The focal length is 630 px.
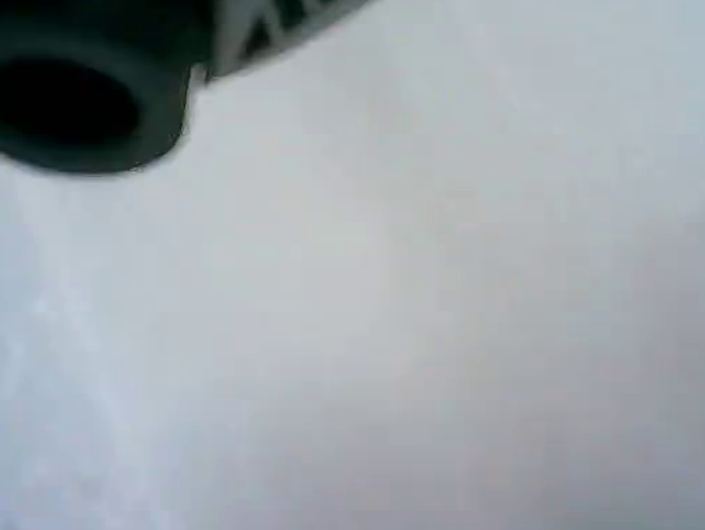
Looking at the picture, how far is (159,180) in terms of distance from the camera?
0.767 feet

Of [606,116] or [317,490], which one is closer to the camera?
[606,116]

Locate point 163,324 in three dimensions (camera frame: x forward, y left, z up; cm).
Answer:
(25.8, 7.7, -2.4)

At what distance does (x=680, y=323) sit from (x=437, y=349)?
0.286 feet

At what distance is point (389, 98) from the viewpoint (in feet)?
0.68

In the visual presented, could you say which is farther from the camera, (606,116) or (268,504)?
(268,504)

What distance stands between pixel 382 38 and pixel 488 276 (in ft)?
0.30

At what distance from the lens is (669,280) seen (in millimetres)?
218

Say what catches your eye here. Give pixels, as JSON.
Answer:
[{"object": "black sleeve", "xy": [65, 93]}]

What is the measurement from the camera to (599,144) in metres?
0.20

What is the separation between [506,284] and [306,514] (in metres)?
0.14

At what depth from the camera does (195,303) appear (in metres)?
0.25

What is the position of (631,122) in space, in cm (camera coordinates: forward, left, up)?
(19.9, -8.9, 4.5)

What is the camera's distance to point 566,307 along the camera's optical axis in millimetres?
228

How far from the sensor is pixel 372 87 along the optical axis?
0.682 ft

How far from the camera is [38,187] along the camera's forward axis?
242 mm

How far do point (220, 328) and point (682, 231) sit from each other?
17.4cm
